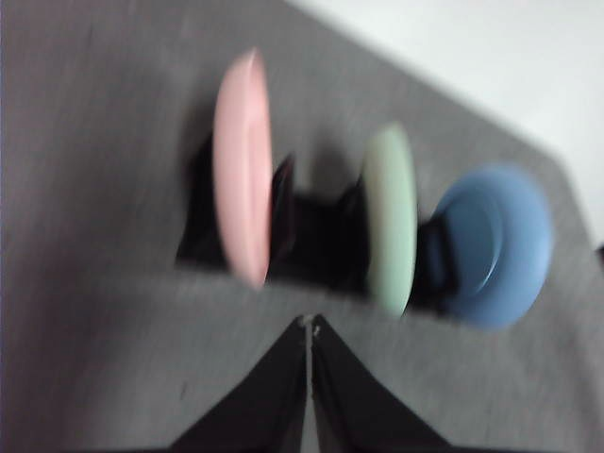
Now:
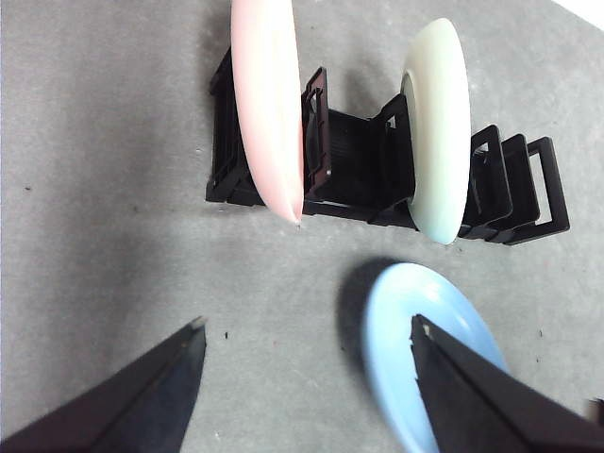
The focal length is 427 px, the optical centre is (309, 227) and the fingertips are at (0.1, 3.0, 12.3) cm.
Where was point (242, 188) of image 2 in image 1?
[211, 253]
